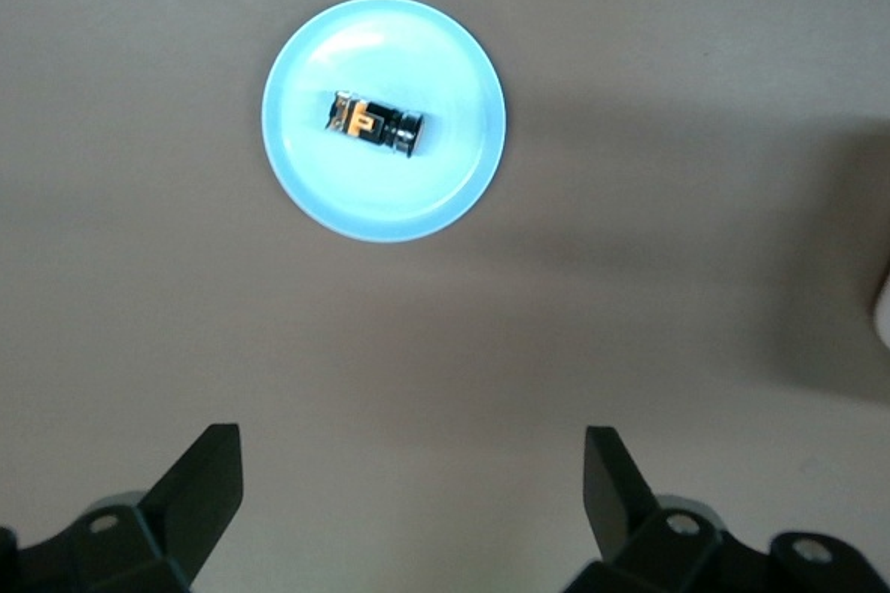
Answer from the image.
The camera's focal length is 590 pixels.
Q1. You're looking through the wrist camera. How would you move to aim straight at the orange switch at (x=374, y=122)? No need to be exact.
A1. Move 4cm left and 12cm up.

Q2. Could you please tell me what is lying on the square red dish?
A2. The dish is round and light blue; a small black and orange component lies in it.

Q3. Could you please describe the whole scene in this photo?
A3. A round light blue dish sits on a plain greyish surface, with a small black and orange component lying in it. Two black gripper fingers reach in from the bottom corners, with nothing between them. A pale object is partly visible at the right edge, near a soft shadow.

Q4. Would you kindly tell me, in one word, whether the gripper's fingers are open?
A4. Yes

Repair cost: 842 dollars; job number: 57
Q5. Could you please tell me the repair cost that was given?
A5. 842 dollars

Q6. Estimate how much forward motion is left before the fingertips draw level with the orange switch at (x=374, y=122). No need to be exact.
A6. The orange switch at (x=374, y=122): 27cm.

